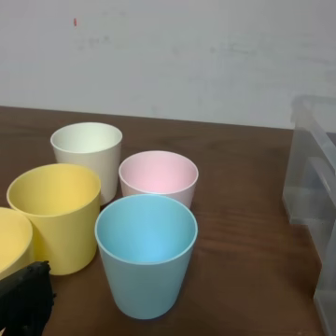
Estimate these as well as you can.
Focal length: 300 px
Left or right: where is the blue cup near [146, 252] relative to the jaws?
Easy: left.
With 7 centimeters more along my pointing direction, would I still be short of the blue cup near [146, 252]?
Yes
